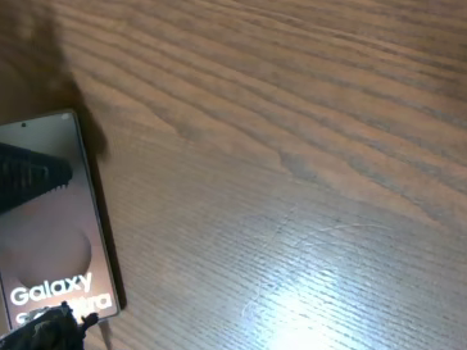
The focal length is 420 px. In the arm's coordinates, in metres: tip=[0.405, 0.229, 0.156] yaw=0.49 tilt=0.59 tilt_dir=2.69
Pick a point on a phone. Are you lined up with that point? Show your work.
Phone: pixel (48, 232)
Spot straight below the gripper: (374, 247)
Gap right in the image ≈ -0.248 m
Gap up in the image ≈ 0.000 m
Image right, in the arm's axes = (cos(yaw), sin(yaw)) = (cos(0.49), sin(0.49)) = (0.882, 0.471)
Image up, in the arm's axes = (-sin(yaw), cos(yaw)) = (-0.471, 0.882)
Move = gap right × image right + gap up × image up = -0.248 × (0.882, 0.471) + 0.000 × (-0.471, 0.882) = (-0.219, -0.117) m
Target = tip + move = (0.405, 0.229) + (-0.219, -0.117) = (0.186, 0.112) m
Length of the move = √((-0.219)² + (-0.117)²) = 0.248 m
Lined up (within 0.02 m)? 0.248 ≥ 0.02, so no
